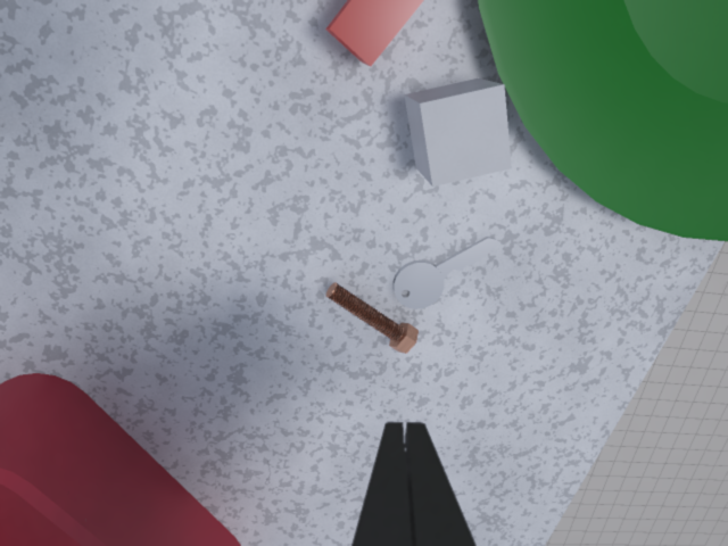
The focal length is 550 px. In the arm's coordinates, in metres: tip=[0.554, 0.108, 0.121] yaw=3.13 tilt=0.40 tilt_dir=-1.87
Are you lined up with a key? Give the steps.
Key: at (432, 275)
Spot straight below the gripper: (354, 250)
Offset right in the image ≈ 0.035 m
Offset up in the image ≈ -0.013 m
Image right, in the arm's axes = (cos(yaw), sin(yaw)) = (cos(3.13), sin(3.13)) = (-1.000, 0.012)
Image up, in the arm's axes = (-sin(yaw), cos(yaw)) = (-0.012, -1.000)
Move = offset right × image right + offset up × image up = 0.035 × (-1.000, 0.012) + (-0.013) × (-0.012, -1.000) = (-0.035, 0.013) m
Goal = tip + move = (0.554, 0.108) + (-0.035, 0.013) = (0.519, 0.121) m
Distance to move = √((-0.035)² + 0.013²) = 0.037 m
Lined up (within 0.02 m)? 0.037 ≥ 0.02, so no
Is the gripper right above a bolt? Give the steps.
Bolt: at (375, 319)
Spot straight below the gripper: (354, 250)
Offset right in the image ≈ 0.008 m
Offset up in the image ≈ -0.030 m
Image right, in the arm's axes = (cos(yaw), sin(yaw)) = (cos(3.13), sin(3.13)) = (-1.000, 0.012)
Image up, in the arm's axes = (-sin(yaw), cos(yaw)) = (-0.012, -1.000)
Move = offset right × image right + offset up × image up = 0.008 × (-1.000, 0.012) + (-0.030) × (-0.012, -1.000) = (-0.008, 0.030) m
Goal = tip + move = (0.554, 0.108) + (-0.008, 0.030) = (0.546, 0.138) m
Distance to move = √((-0.008)² + 0.030²) = 0.031 m
Lined up (within 0.02 m)? 0.031 ≥ 0.02, so no
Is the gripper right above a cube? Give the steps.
Cube: at (460, 131)
Spot straight below the gripper: (354, 250)
Offset right in the image ≈ 0.034 m
Offset up in the image ≈ 0.055 m
Image right, in the arm's axes = (cos(yaw), sin(yaw)) = (cos(3.13), sin(3.13)) = (-1.000, 0.012)
Image up, in the arm's axes = (-sin(yaw), cos(yaw)) = (-0.012, -1.000)
Move = offset right × image right + offset up × image up = 0.034 × (-1.000, 0.012) + 0.055 × (-0.012, -1.000) = (-0.035, -0.055) m
Goal = tip + move = (0.554, 0.108) + (-0.035, -0.055) = (0.519, 0.053) m
Distance to move = √((-0.035)² + (-0.055)²) = 0.065 m
Lined up (within 0.02 m)? 0.065 ≥ 0.02, so no
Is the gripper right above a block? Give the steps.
Block: at (370, 25)
Spot straight below the gripper: (354, 250)
Offset right in the image ≈ 0.002 m
Offset up in the image ≈ 0.089 m
Image right, in the arm's axes = (cos(yaw), sin(yaw)) = (cos(3.13), sin(3.13)) = (-1.000, 0.012)
Image up, in the arm's axes = (-sin(yaw), cos(yaw)) = (-0.012, -1.000)
Move = offset right × image right + offset up × image up = 0.002 × (-1.000, 0.012) + 0.089 × (-0.012, -1.000) = (-0.003, -0.089) m
Goal = tip + move = (0.554, 0.108) + (-0.003, -0.089) = (0.551, 0.019) m
Distance to move = √((-0.003)² + (-0.089)²) = 0.089 m
Lined up (within 0.02 m)? 0.089 ≥ 0.02, so no
